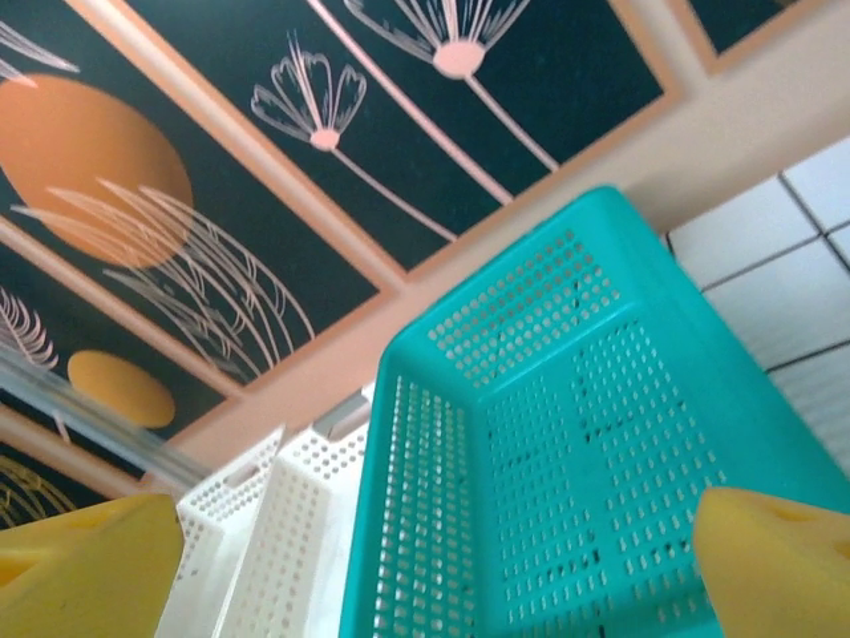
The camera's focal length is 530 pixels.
Say whether the arm needs to shift left or right to align with the teal basket @ <558, 400>.
right
If the hand keeps moving straight where it points, how far until the fingertips are level with the teal basket @ <558, 400>? Use inches.
12 inches
